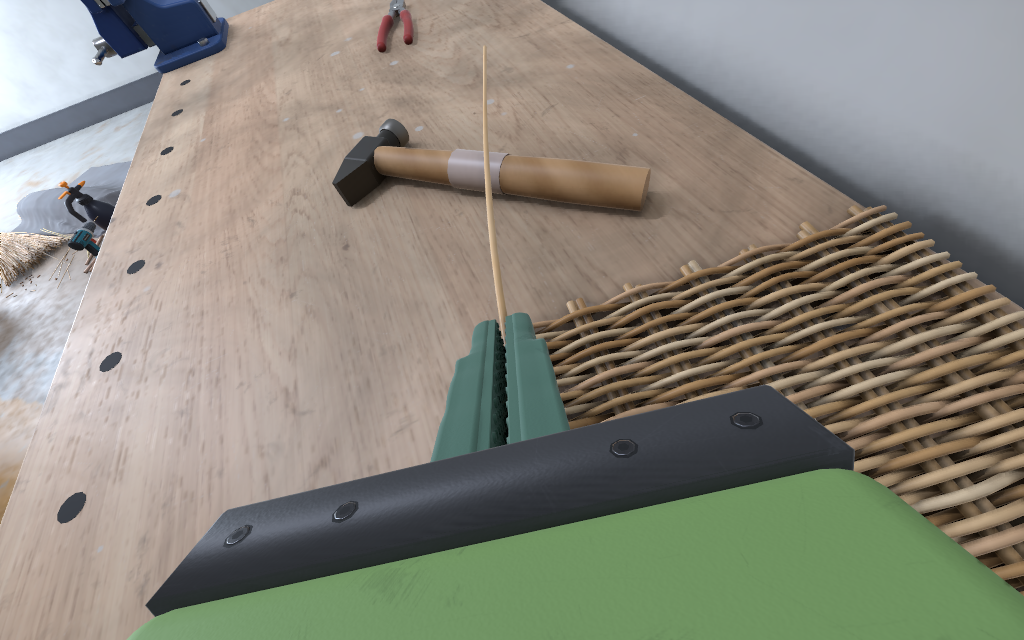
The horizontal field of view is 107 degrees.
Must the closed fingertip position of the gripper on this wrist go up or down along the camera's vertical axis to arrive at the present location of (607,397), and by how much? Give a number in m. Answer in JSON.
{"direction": "down", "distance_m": 0.034}

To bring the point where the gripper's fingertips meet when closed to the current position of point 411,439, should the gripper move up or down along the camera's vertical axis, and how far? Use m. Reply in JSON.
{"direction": "down", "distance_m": 0.063}

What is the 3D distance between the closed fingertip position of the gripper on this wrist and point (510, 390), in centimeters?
7.1

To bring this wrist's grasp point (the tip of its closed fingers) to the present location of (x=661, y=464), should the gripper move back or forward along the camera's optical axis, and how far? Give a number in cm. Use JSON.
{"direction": "back", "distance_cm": 12.5}

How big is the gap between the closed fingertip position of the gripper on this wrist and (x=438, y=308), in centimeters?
11.3

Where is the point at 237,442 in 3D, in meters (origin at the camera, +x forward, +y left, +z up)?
(0.255, 0.182, -0.081)

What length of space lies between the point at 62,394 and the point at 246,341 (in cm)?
16.0

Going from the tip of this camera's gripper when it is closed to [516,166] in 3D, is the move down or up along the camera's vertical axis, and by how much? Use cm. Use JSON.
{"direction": "up", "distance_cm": 13.3}

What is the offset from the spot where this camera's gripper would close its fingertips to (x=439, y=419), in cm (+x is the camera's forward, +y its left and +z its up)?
(5.1, 4.2, -5.2)

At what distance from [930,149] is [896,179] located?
0.025 metres

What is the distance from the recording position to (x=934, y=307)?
0.679 feet

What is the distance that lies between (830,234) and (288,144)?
0.546 m

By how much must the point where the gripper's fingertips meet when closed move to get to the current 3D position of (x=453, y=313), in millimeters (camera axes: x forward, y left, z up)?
(94, 40, 14)

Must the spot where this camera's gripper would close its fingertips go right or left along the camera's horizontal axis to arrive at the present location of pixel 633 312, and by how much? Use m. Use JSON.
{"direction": "right", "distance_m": 0.077}

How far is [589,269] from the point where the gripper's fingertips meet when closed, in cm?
11.8

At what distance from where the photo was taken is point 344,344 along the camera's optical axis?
0.929ft

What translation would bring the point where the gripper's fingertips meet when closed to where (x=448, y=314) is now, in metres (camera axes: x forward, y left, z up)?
(0.094, 0.044, 0.013)

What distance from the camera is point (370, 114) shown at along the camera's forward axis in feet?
1.538

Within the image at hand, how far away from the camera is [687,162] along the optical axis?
318 mm

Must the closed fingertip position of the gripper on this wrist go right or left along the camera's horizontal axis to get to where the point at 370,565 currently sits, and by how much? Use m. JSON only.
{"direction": "left", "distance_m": 0.019}
